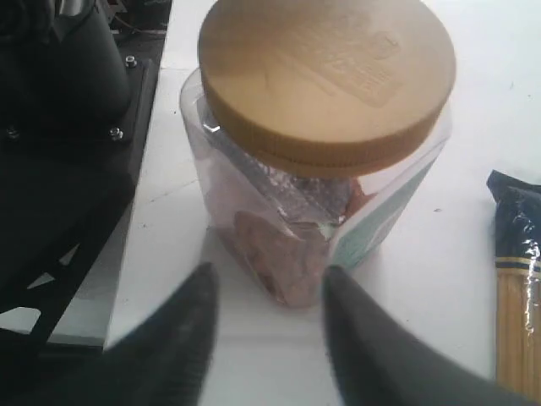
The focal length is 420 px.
(1) sideways move needed to align with the wide tan lid at pixel (x=325, y=71), in mm?
Solution: 20mm right
(2) How much do I need to move up or down, in my own frame, to center the gripper on the wide tan lid at pixel (x=325, y=71), in mm?
Solution: 58mm up
(3) By how much, and which way, is the spaghetti packet at pixel (x=517, y=280) off to the side of the gripper, in mm?
Solution: 150mm right
(4) What forward distance along the gripper's pointing direction separates the fingertips from the spaghetti packet at pixel (x=517, y=280), in mm?
Solution: Approx. 112mm
(5) Quick check: fingertips to the wide tan lid at pixel (x=325, y=71), along the approach axis, how far, in mm?
Solution: Approx. 46mm
